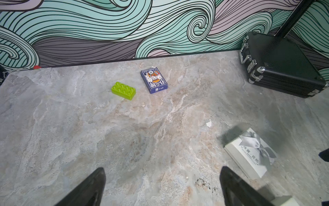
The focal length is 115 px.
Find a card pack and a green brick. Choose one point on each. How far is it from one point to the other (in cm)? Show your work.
Card pack: pixel (154, 81), depth ~ 36.8 cm
Green brick: pixel (123, 90), depth ~ 33.5 cm
Offset across the image ~ 9.1 cm
Depth offset = 36.8 - 33.5 = 3.3 cm
Straight-line distance = sqrt(offset across the image**2 + depth offset**2) = sqrt(9.1**2 + 3.3**2) = 9.7 cm
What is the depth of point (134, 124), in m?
0.301
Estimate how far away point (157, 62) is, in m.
0.455
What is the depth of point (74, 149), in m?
0.257
